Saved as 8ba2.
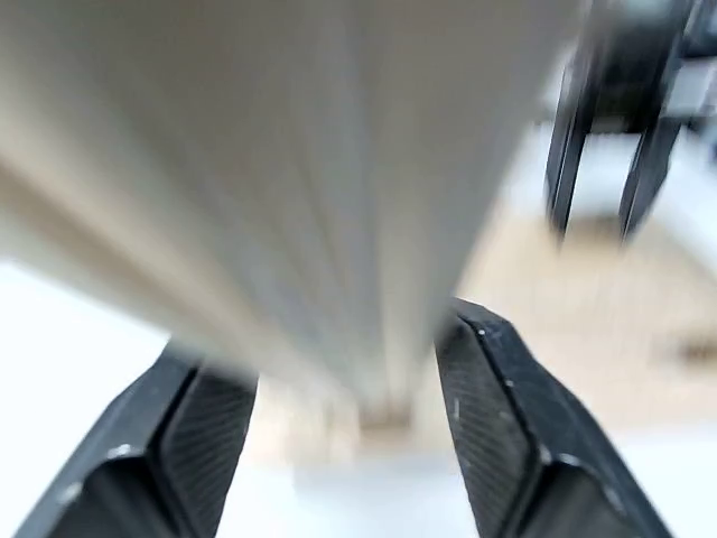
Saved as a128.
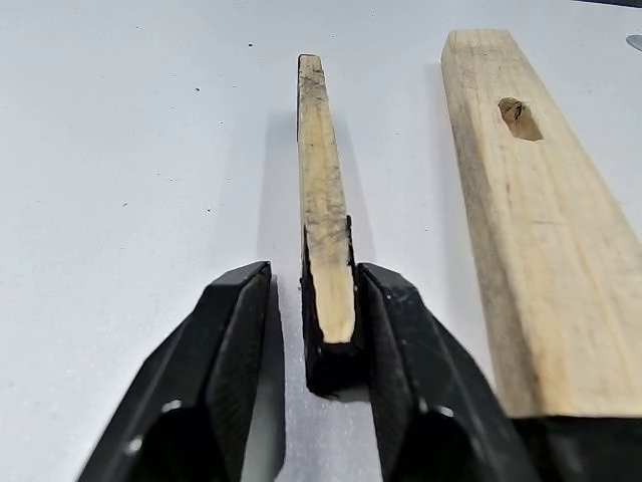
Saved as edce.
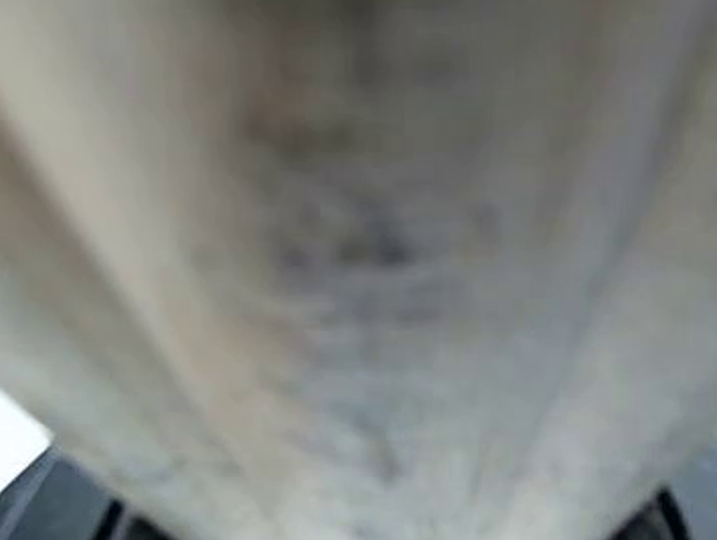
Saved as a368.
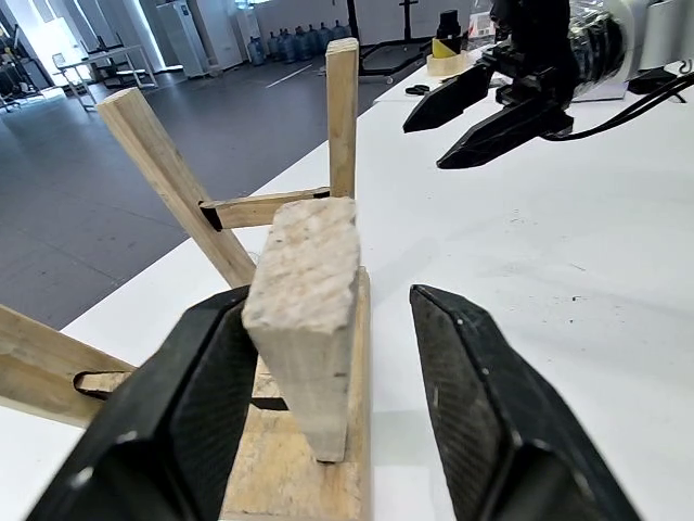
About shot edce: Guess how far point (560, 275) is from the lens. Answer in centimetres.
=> 3.9
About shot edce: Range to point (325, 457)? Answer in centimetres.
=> 5.3
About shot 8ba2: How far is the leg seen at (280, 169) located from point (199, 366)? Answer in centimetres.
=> 4.0
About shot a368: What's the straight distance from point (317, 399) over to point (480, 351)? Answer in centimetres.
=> 6.4
